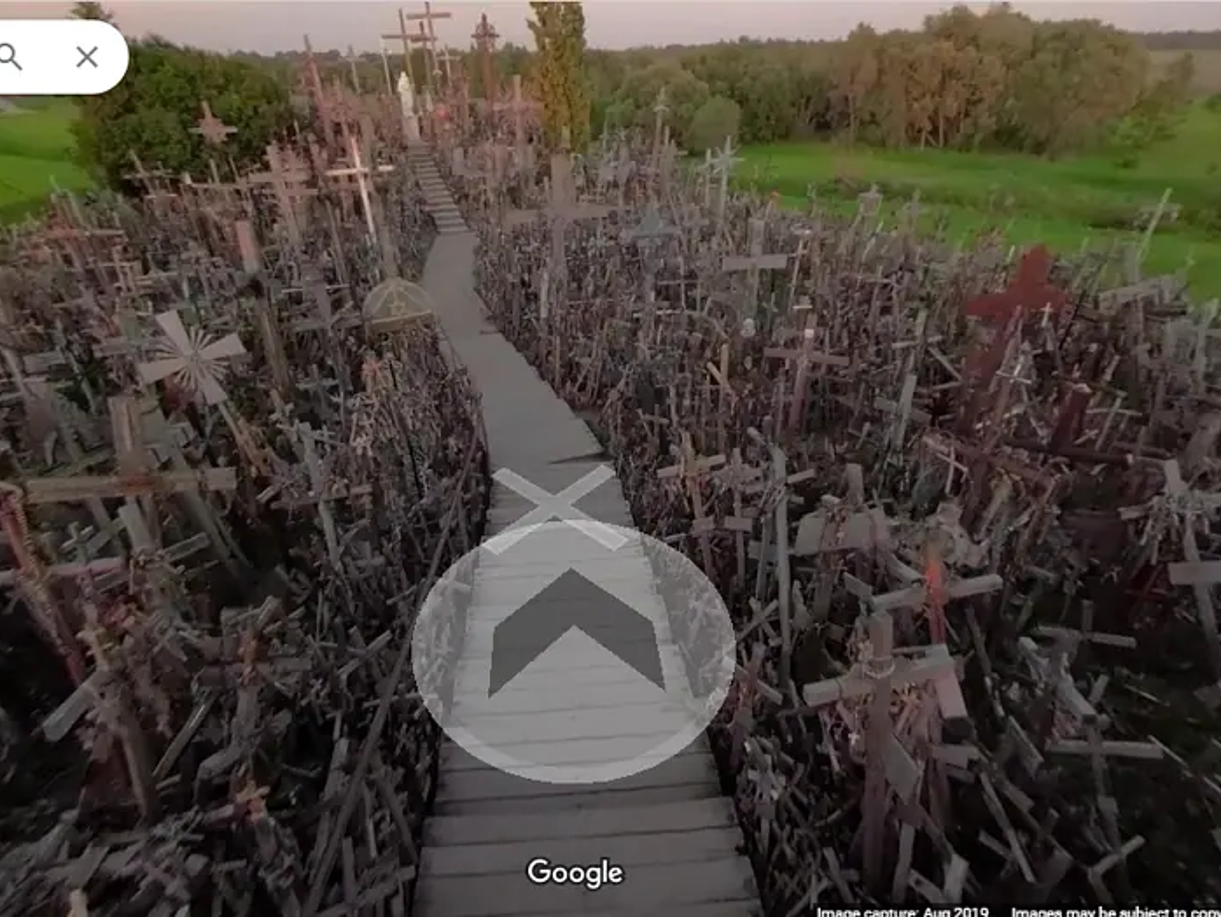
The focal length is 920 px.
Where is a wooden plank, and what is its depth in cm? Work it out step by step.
Position in the image: (586, 851)
Opposite edges: (424, 863), (739, 842)
Span in the image = √((739 − 424)² + (863 − 842)²) = 316 px
Real span ≈ 170.7 cm
Distance from the camera = focal length × real span / span in the image = 920 × 170.7 / 316 = 497.0 cm
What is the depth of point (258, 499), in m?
5.602
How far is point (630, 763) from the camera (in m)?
5.203
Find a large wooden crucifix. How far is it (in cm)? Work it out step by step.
Position in the image: (880, 734)
Opposite edges: (879, 891), (882, 611)
Span in the image = √((882 − 879)² + (891 − 611)²) = 280 px
Real span ≈ 133.3 cm
Distance from the camera = focal length × real span / span in the image = 920 × 133.3 / 280 = 438.0 cm
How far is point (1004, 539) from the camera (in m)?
5.425
